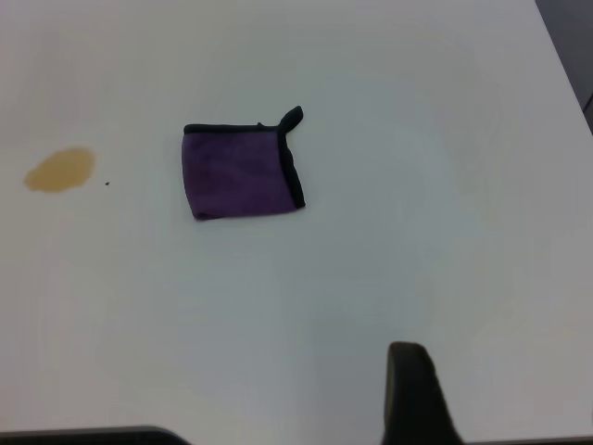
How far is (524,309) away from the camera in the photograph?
50.7cm

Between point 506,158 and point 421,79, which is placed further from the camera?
point 421,79

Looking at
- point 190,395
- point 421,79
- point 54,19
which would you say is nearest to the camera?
point 190,395

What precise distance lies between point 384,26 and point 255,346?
443mm

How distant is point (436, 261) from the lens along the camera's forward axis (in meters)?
0.53

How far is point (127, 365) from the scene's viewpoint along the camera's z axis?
48.3 cm

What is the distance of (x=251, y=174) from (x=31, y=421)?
29.6cm

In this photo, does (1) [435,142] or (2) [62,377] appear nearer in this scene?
(2) [62,377]

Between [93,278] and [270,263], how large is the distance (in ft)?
0.54

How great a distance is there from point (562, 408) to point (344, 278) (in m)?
0.21

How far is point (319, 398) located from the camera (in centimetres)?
46.7

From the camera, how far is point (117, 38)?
2.300 feet

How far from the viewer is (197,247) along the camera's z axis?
1.783 ft

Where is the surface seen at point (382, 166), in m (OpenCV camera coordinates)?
(0.096, -0.064, 0.594)

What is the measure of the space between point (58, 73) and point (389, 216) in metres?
0.42

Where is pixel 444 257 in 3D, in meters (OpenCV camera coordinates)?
(0.145, 0.028, 0.535)

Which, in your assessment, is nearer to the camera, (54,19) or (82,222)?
(82,222)

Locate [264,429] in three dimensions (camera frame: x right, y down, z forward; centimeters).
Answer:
(-2.2, 16.2, 45.4)

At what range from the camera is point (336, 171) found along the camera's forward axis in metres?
0.59

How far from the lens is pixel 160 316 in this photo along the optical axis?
506 millimetres

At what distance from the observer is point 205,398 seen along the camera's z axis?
468mm

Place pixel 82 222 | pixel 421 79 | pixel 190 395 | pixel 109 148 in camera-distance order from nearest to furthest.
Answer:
pixel 190 395 → pixel 82 222 → pixel 109 148 → pixel 421 79

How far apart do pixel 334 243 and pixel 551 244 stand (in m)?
0.21
